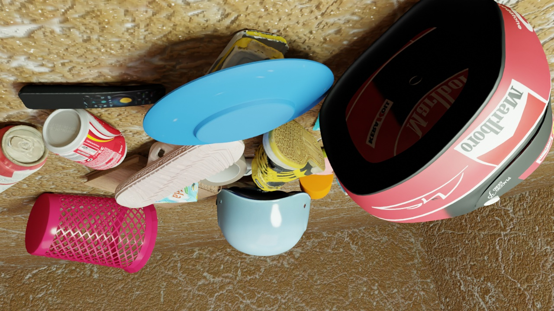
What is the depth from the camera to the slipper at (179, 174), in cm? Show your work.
Edge pixels: (115, 200), (242, 141)
Real size across the view ≈ 23.4 cm
Size in pixels = √((242 - 115)² + (200 - 141)²) = 140 px
Focal length ≈ 400 px
Depth = focal length · real size / size in pixels = 400 · 23.4 / 140 = 66.9 cm
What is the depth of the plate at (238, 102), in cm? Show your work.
Edge pixels: (143, 129), (333, 75)
Real size across the view ≈ 23.1 cm
Size in pixels = √((333 - 143)² + (129 - 75)²) = 198 px
Depth = focal length · real size / size in pixels = 400 · 23.1 / 198 = 46.7 cm
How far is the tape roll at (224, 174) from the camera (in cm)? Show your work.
Edge pixels: (201, 182), (244, 156)
Real size across the view ≈ 9.5 cm
Size in pixels = √((244 - 201)² + (182 - 156)²) = 50 px
Depth = focal length · real size / size in pixels = 400 · 9.5 / 50 = 76.0 cm
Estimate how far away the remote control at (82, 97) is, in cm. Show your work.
Edge pixels: (18, 96), (163, 96)
Real size across the view ≈ 16.7 cm
Size in pixels = 163 - 18 = 145 px
Depth = focal length · real size / size in pixels = 400 · 16.7 / 145 = 46.1 cm
